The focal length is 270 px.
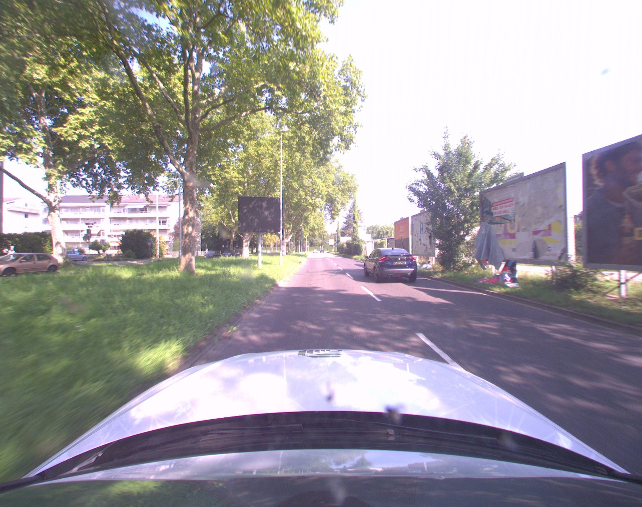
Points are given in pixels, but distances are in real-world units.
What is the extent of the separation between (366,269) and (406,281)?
118 inches

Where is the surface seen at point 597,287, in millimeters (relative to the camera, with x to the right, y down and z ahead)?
(6507, 781, 6491)

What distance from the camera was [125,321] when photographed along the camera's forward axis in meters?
4.17

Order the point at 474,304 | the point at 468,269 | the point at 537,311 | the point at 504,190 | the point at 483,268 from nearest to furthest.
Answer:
the point at 537,311 < the point at 474,304 < the point at 504,190 < the point at 483,268 < the point at 468,269

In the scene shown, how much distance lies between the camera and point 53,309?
16.4ft

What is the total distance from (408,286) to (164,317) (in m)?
8.16

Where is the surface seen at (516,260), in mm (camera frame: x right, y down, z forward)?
(6460, 225, 9062)

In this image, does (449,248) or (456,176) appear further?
(449,248)

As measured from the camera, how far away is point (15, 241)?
22.2 meters

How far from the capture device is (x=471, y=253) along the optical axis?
38.4ft

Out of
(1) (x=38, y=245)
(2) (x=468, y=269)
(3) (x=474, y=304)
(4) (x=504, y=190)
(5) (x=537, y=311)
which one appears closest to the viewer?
(5) (x=537, y=311)

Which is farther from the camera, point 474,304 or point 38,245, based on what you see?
point 38,245

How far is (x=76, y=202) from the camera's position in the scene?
203ft

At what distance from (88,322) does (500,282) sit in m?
10.4

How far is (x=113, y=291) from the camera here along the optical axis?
249 inches

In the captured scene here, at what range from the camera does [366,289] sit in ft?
31.4

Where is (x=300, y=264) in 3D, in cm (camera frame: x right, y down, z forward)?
(-193, 97, 2437)

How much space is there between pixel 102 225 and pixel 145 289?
7234cm

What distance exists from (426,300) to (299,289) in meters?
4.58

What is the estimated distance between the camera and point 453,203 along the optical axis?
11.1 m

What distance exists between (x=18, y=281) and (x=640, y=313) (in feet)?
49.0

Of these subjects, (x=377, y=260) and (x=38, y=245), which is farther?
(x=38, y=245)

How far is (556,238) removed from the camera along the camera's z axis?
7581 mm
